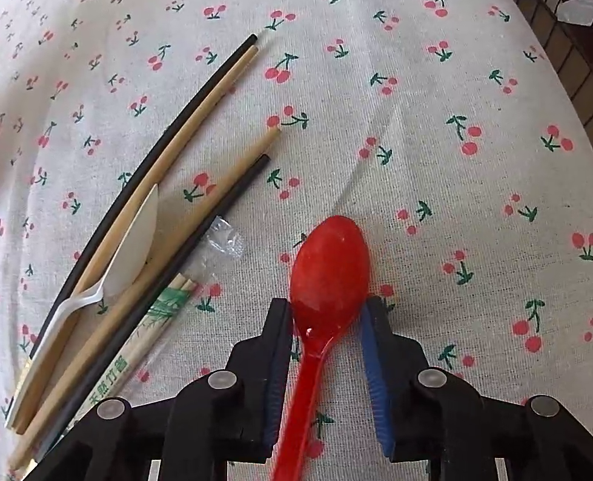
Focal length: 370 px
### How far does the red spoon at (329, 273) sit from the white plastic spoon at (125, 255)?
1: 5.5 cm
2: 8.2 cm
2: 8.2 cm

### If I'm looking through this camera, how far away is pixel (52, 15)?
1: 21.7 cm
2: 42.6 cm
1: 21.7 cm

### Camera-wise, pixel (214, 64) or the red spoon at (329, 273), which is closer?
1: the red spoon at (329, 273)
2: pixel (214, 64)
1: the red spoon at (329, 273)

### Give me the range from the camera to the white plastic spoon at (125, 255).
1: 7.1 cm
2: 19.7 cm
3: 14.0 cm
4: 9.9 cm
3: 14.0 cm

